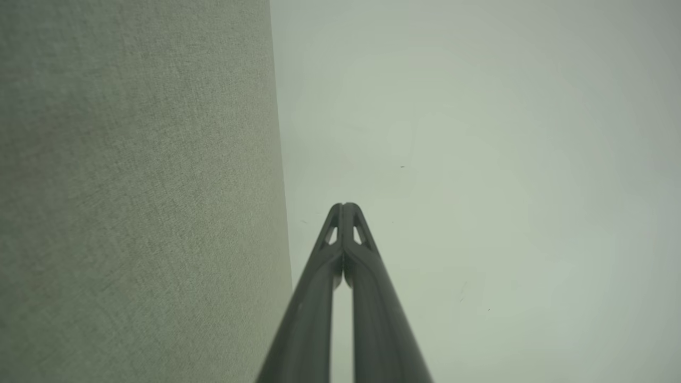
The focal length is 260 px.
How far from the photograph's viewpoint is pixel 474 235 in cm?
66.7

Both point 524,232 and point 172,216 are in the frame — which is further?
point 524,232

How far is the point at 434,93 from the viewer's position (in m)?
0.519

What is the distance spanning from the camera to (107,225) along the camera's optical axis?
0.111 m

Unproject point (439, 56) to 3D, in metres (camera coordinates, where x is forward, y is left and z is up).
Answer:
(0.488, -0.187, 0.242)

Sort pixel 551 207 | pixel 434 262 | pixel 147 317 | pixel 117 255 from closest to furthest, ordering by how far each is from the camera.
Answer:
pixel 117 255, pixel 147 317, pixel 551 207, pixel 434 262

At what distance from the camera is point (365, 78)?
51.6cm

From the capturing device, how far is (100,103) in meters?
0.102

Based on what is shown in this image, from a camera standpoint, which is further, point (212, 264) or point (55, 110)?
point (212, 264)

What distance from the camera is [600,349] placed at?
81.3 centimetres

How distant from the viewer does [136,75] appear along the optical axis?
115mm

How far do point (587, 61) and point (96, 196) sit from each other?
2.330ft

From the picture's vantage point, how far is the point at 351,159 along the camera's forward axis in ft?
1.969

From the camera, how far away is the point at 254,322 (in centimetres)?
30.2

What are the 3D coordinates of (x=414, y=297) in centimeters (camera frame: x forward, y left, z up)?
(79.0, -22.7, -34.4)

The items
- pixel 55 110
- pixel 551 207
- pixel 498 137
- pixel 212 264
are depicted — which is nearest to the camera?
pixel 55 110

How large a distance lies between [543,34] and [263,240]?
589 mm

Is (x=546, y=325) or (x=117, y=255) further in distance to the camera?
(x=546, y=325)

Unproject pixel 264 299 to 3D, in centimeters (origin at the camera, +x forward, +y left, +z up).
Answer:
(32.7, 9.5, -14.4)

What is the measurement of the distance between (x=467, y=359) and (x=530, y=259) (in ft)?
1.536

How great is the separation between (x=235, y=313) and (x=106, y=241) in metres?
0.169

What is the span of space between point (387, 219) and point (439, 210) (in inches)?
5.10

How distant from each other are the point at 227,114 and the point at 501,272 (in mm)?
799
